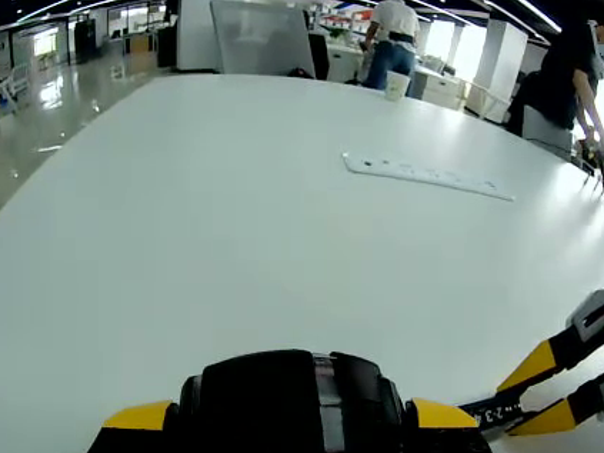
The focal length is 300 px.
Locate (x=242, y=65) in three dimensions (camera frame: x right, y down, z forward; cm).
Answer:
(-19.5, -54.5, 89.2)

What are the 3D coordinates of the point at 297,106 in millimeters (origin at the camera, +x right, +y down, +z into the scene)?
(-8, -248, 587)

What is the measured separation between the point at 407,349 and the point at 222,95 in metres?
0.623

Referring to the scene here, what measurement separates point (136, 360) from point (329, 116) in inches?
20.65

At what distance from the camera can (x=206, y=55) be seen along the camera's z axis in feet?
11.819

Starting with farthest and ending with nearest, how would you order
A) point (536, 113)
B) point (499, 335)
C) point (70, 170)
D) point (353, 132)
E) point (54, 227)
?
1. point (536, 113)
2. point (353, 132)
3. point (70, 170)
4. point (54, 227)
5. point (499, 335)

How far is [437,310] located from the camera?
0.215 metres

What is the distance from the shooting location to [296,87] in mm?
735

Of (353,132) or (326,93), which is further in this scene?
(326,93)

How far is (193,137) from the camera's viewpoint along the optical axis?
1.336ft

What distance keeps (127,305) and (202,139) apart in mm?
289

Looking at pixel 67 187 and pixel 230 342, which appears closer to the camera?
pixel 230 342

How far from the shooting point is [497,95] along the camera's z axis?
4370mm

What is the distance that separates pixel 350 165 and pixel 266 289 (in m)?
0.237

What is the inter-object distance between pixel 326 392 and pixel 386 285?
0.166m

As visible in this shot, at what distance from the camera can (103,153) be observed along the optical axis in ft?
1.172

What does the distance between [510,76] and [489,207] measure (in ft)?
19.345

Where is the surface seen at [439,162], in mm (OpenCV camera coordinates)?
(231, -114, 468)

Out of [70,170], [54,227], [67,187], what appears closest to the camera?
[54,227]

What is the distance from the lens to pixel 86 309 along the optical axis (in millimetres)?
170

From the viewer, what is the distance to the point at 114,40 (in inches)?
141.77

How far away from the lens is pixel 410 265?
0.827 feet
